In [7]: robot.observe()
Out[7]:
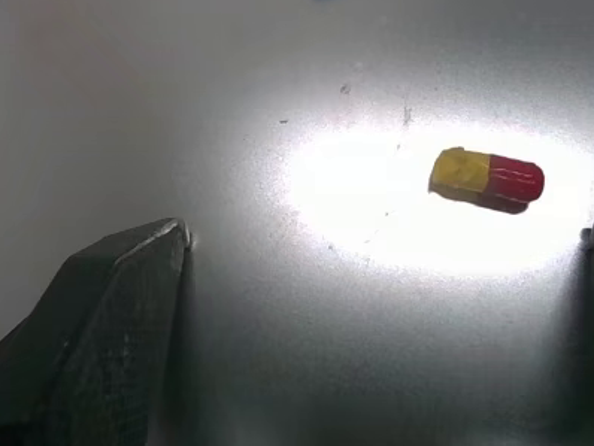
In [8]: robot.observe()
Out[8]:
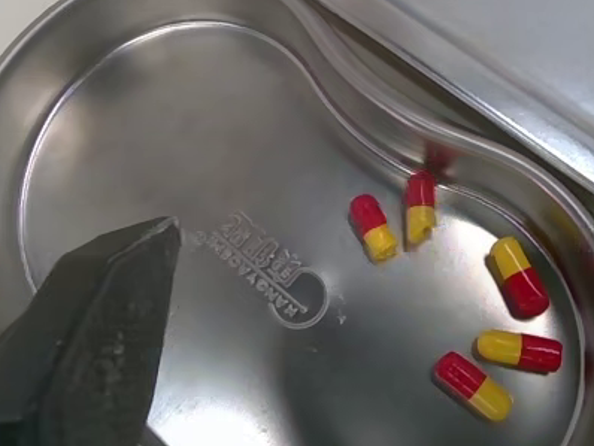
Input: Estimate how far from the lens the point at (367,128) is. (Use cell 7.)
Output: 11 centimetres
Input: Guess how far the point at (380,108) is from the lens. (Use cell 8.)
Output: 15 centimetres
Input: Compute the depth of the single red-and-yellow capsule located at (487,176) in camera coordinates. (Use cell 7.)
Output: 10 centimetres
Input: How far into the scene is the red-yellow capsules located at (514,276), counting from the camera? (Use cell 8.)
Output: 14 centimetres
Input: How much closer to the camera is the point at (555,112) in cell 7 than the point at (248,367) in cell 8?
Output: 4 centimetres
